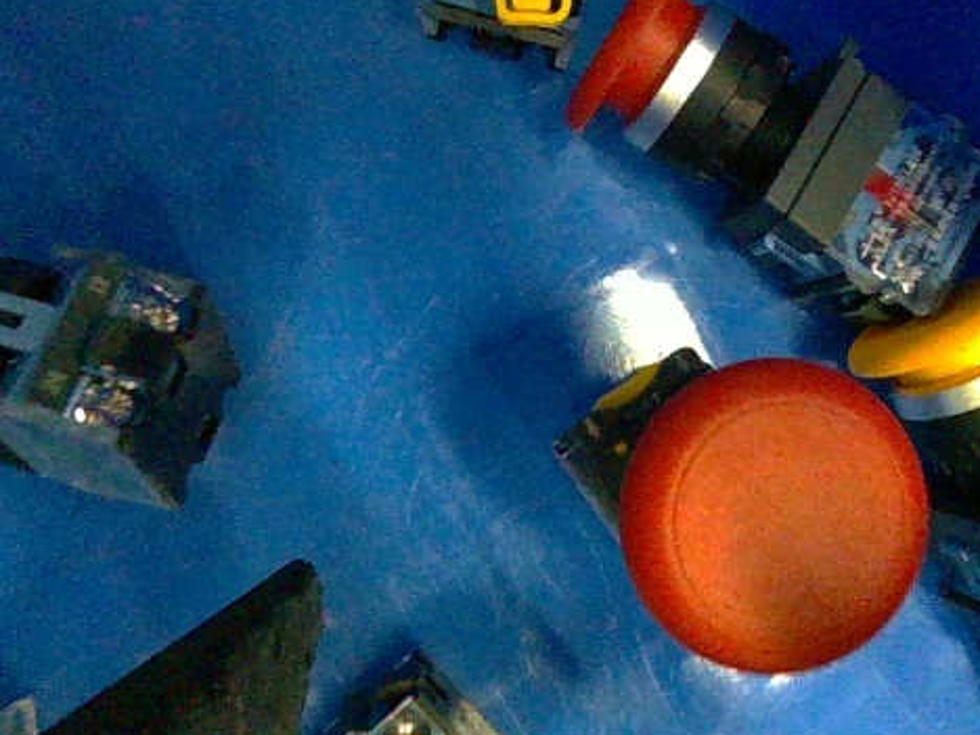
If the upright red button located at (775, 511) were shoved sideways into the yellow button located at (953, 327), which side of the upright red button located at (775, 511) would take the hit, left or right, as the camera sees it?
right
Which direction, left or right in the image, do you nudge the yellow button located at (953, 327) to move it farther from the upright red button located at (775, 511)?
right
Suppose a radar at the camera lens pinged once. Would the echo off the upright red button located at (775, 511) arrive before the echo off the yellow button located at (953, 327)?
yes
